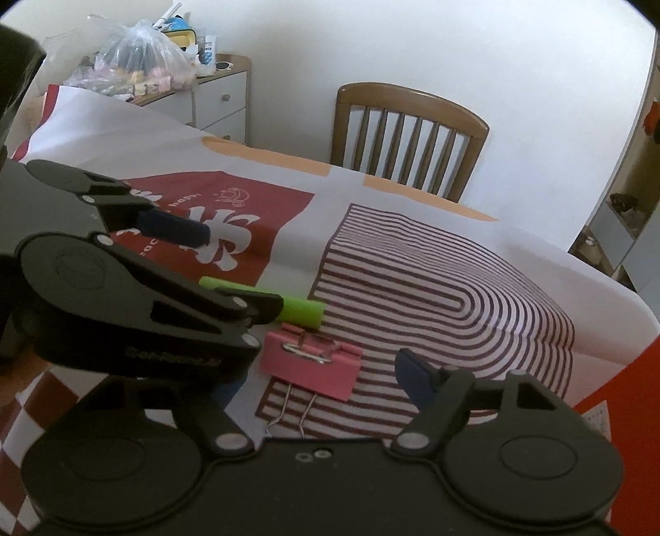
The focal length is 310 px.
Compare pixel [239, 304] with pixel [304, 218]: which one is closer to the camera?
Should be pixel [239, 304].
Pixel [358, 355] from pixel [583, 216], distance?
It comes to 117.0 centimetres.
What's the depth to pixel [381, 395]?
I'd estimate 16.1 centimetres.
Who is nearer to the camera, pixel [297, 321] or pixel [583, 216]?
It looks like pixel [297, 321] is nearer.
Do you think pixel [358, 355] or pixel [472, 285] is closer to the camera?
Closer: pixel [358, 355]
